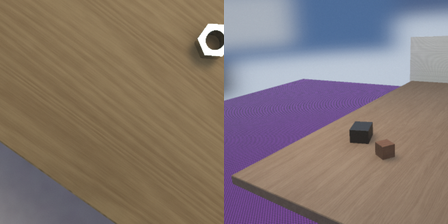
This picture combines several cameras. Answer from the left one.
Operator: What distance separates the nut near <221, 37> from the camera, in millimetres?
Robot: around 122 mm
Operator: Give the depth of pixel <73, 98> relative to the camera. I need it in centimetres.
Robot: around 13.8 cm
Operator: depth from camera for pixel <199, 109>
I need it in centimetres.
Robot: around 12.9 cm
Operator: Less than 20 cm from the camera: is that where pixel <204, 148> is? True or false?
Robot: true
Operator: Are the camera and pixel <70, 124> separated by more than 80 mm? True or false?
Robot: true
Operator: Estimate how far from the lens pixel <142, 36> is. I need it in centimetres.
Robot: around 13.2 cm
